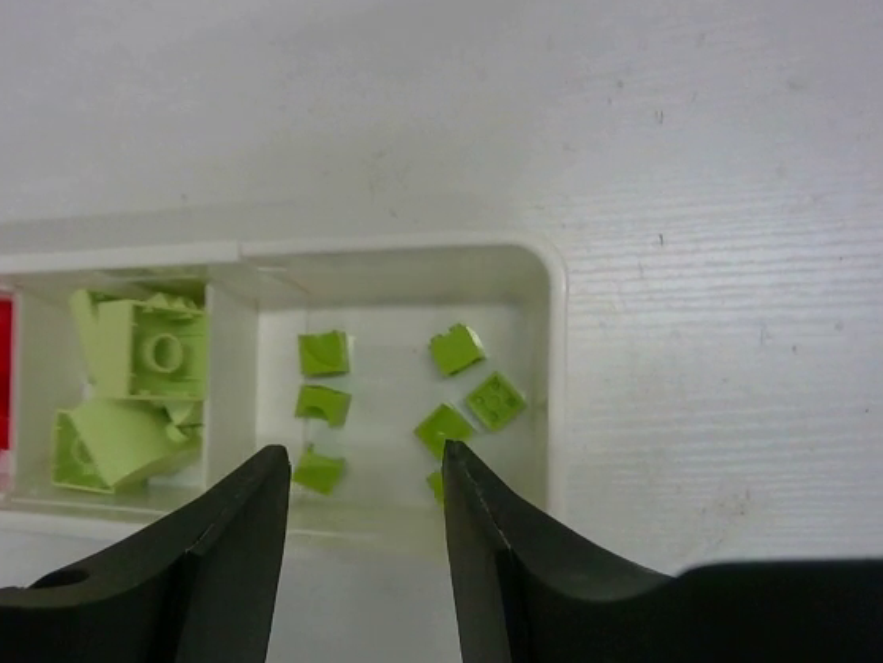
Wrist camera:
gripper aperture needed for the bright green brick near x=495, y=402? Report lengths in m. A rough figure will do. Just the number.
Answer: 0.02
